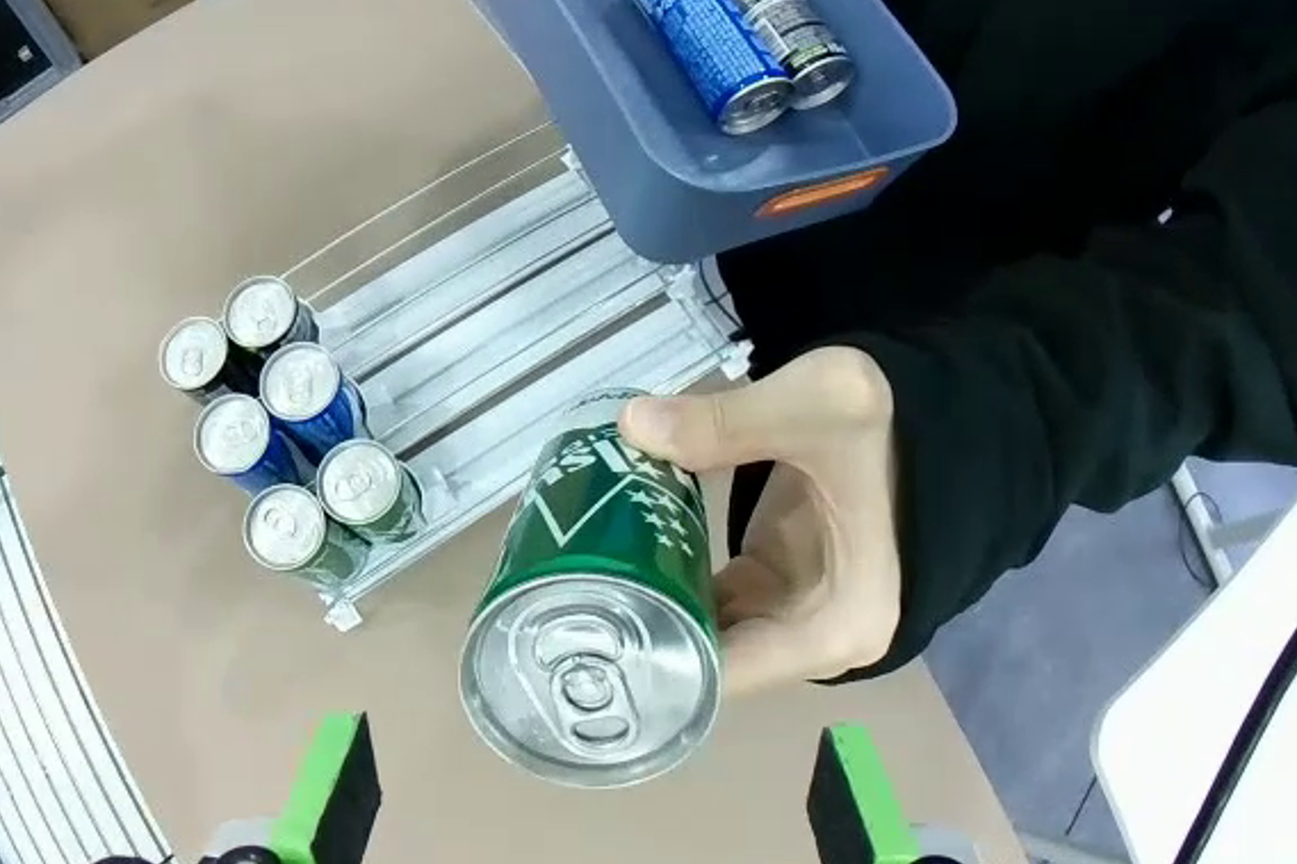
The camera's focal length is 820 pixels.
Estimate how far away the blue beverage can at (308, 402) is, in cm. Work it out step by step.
Physical size ≈ 4.9 cm
Opposite edges: (280, 423), (344, 376)
Size in the image = √((344 − 280)² + (423 − 376)²) = 79 px
Distance = focal length × physical size ÷ size in the image = 820 × 4.9 ÷ 79 = 50.9 cm
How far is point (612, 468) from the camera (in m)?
0.188
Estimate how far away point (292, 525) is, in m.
0.469
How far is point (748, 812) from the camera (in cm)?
58.7
